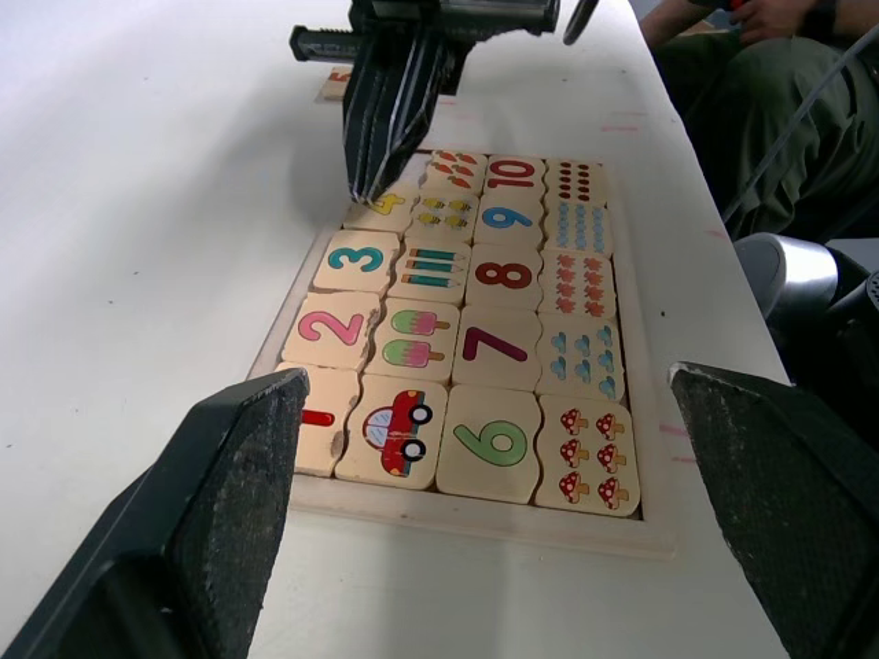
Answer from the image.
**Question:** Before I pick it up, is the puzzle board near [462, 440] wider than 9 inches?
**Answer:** No.

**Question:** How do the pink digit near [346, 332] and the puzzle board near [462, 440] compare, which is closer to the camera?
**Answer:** The puzzle board.

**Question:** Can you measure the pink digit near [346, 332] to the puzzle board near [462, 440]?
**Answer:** Around 2.3 inches, point to point.

